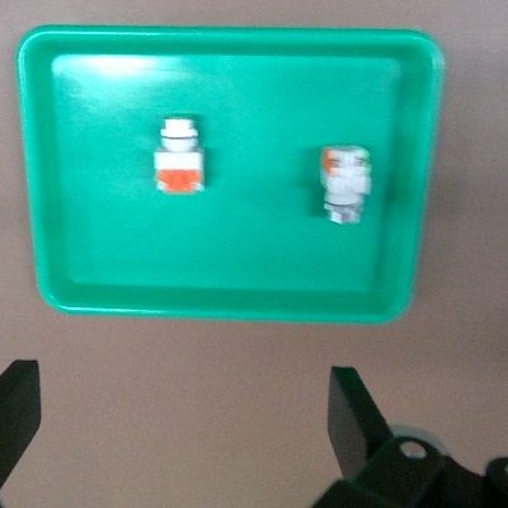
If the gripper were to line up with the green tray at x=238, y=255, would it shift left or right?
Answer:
right
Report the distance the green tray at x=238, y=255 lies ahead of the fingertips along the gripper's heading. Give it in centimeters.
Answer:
29.5
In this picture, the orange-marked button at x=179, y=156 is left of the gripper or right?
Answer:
left
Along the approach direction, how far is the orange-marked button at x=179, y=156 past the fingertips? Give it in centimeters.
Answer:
24.4
